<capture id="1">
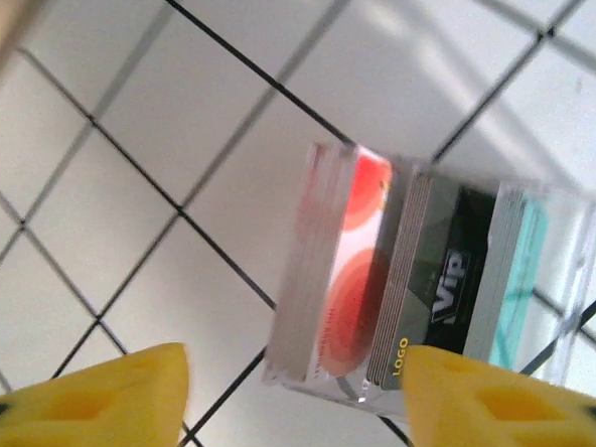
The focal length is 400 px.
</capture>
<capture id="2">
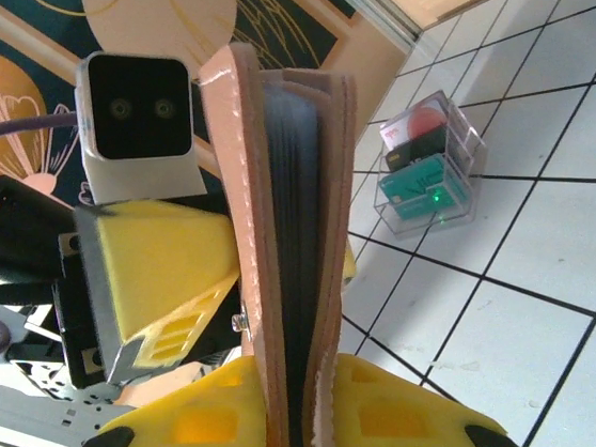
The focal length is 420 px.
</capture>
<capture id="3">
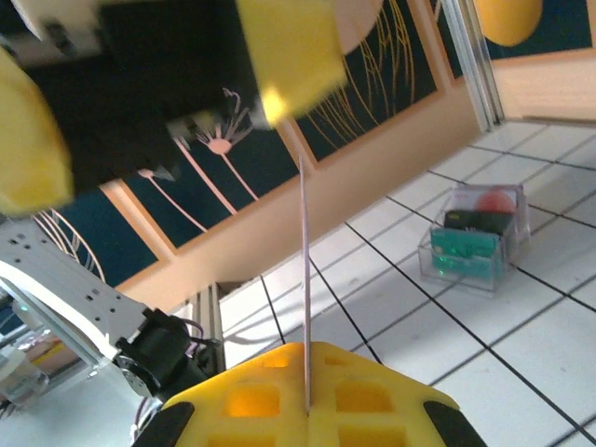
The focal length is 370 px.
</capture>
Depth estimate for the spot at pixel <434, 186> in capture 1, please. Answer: 15.3 centimetres.
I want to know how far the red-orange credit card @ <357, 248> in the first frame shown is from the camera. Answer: 15.0 centimetres.
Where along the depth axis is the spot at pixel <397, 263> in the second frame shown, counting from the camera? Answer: 47.6 centimetres.
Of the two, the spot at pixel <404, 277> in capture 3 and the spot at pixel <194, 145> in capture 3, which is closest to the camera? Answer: The spot at pixel <404, 277> in capture 3.
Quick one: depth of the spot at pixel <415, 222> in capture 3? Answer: 62.2 centimetres.
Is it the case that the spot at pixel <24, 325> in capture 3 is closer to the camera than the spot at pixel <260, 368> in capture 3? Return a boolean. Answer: False
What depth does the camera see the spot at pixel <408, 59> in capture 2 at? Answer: 76.1 centimetres.
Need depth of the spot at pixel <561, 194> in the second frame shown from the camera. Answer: 34.6 centimetres.
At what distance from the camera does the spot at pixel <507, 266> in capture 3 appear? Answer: 42.9 centimetres.
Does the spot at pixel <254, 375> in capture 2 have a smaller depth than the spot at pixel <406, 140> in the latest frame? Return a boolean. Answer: True
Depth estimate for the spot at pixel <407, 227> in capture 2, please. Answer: 49.4 centimetres.
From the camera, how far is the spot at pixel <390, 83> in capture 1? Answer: 21.8 centimetres.
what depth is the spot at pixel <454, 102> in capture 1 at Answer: 20.8 centimetres.
